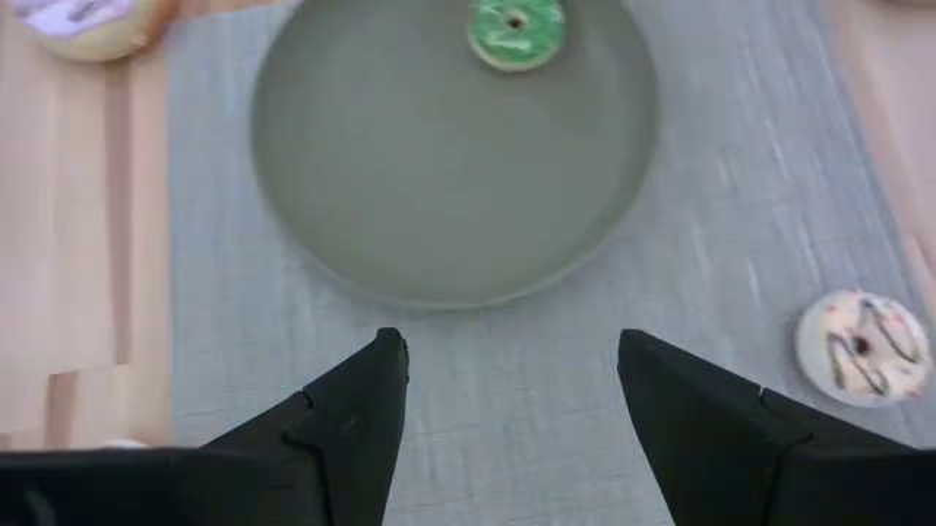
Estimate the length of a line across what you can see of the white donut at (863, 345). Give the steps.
True size ≈ 4.8 cm
Edges: (865, 292), (865, 405)
Size in pixels = 405 - 292 = 113 px
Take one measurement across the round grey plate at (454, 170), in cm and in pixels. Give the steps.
True size ≈ 19.0 cm
Edges: (255, 154), (650, 154)
Size in pixels = 650 - 255 = 395 px
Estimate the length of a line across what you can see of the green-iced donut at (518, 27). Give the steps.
True size ≈ 4.8 cm
Edges: (468, 35), (563, 35)
Size in pixels = 563 - 468 = 95 px
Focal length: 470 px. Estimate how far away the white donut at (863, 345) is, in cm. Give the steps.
Depth = focal length * true size / size in pixels = 470 * 4.8 / 113 = 20.0 cm
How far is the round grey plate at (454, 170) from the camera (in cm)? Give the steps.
Depth = focal length * true size / size in pixels = 470 * 19.0 / 395 = 22.6 cm
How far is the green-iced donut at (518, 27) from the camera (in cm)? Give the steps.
Depth = focal length * true size / size in pixels = 470 * 4.8 / 95 = 23.7 cm
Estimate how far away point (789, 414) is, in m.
0.066
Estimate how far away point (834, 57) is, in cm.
24.4
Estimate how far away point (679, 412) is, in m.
0.080
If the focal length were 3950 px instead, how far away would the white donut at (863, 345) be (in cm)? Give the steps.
Depth = focal length * true size / size in pixels = 3950 * 4.8 / 113 = 167.8 cm
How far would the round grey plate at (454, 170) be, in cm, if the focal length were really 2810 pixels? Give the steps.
Depth = focal length * true size / size in pixels = 2810 * 19.0 / 395 = 135.2 cm
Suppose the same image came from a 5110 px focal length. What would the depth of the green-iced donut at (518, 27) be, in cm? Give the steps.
Depth = focal length * true size / size in pixels = 5110 * 4.8 / 95 = 258.2 cm
